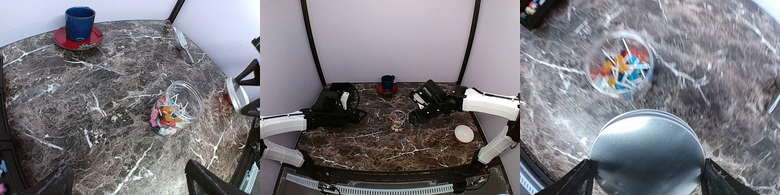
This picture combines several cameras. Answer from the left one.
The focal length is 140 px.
In camera coordinates, the point at (189, 5) has a depth of 634 mm.
From where the picture was taken, the metal scoop at (181, 40) is about 508 mm away.
The distance from the camera to the candies at (166, 117) is 260 mm.
Between the point at (201, 65) and the lid at (237, 94), the greater distance from the camera belongs to the point at (201, 65).
From the candies at (166, 117) to the metal scoop at (181, 40) it is 397 mm.
From the camera, the point at (81, 65) is more distant than the point at (66, 157) by 126 mm.
